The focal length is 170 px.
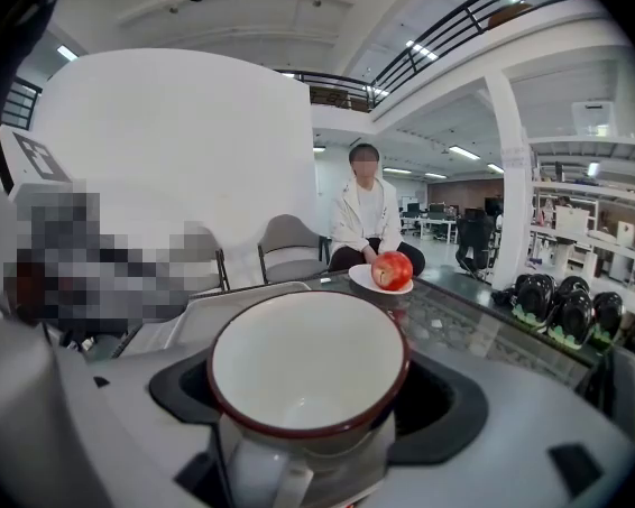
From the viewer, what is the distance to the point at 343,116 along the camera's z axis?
2.729 metres

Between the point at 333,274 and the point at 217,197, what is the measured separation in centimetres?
125.8

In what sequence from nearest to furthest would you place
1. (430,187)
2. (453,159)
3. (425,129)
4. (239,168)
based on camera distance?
(239,168), (425,129), (453,159), (430,187)

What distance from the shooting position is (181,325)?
0.671ft

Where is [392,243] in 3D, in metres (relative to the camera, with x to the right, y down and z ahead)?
(0.488, -0.067, 1.061)

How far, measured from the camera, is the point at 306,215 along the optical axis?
1.475 meters

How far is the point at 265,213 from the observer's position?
136.2 cm

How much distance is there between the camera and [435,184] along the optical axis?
17.406 ft

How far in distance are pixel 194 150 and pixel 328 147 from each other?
3692 millimetres

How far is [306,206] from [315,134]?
2606 millimetres

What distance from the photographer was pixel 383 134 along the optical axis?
292.4 cm

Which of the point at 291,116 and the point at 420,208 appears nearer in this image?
the point at 291,116

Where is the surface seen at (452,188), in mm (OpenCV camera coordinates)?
(4601, -2223, 4725)

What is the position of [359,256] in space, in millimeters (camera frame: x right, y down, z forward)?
(264, 13, 1044)

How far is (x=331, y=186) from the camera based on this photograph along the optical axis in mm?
4185

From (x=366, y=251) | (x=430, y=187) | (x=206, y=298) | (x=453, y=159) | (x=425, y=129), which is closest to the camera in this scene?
(x=206, y=298)

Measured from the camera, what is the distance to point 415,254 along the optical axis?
3.304 feet

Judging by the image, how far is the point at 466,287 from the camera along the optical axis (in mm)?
1642

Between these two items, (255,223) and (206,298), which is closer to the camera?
(206,298)

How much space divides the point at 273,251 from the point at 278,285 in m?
1.135

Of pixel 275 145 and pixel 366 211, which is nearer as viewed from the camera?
pixel 366 211

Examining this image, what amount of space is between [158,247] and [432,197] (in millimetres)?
7374

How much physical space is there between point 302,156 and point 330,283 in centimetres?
133.1
